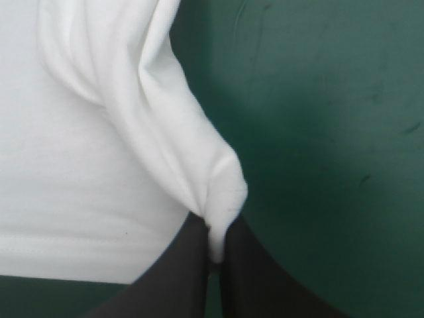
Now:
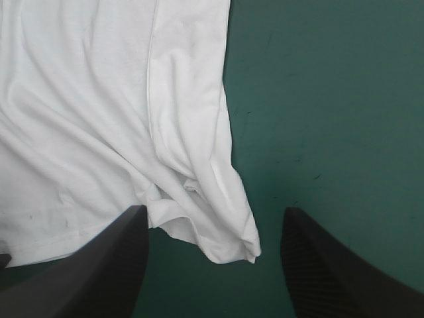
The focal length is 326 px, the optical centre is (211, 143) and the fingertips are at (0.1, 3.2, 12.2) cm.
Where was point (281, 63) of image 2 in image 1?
out of view
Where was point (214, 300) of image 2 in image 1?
out of view
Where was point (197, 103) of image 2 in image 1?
out of view
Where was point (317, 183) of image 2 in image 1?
[413, 141]
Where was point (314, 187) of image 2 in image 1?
[405, 147]
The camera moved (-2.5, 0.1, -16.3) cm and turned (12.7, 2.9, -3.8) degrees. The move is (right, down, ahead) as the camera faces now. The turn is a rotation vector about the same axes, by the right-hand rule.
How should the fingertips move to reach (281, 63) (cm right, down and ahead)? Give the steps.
Match in image 1: out of view, so can't triangulate
Depth ≈ 33.3 cm
Right of the camera = (x - centre x) * depth / focal length = (281 - 211) * 33.3 / 326 = 7.2 cm
Down from the camera = (y - centre y) * depth / focal length = (63 - 143) * 33.3 / 326 = -8.2 cm
Offset = (right, down, depth) - fingertips = (7.2, -8.2, 33.3) - (0.1, 3.2, 12.2) = (7.1, -11.4, 21.1) cm
Between the fingers? no
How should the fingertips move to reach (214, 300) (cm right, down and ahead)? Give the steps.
Match in image 1: out of view, so can't triangulate
Depth ≈ 32.1 cm
Right of the camera ≈ 0.3 cm
Down from the camera ≈ 15.3 cm
Offset = (right, down, depth) - fingertips = (0.3, 15.3, 32.1) - (0.1, 3.2, 12.2) = (0.2, 12.1, 19.9) cm
Between the fingers? no
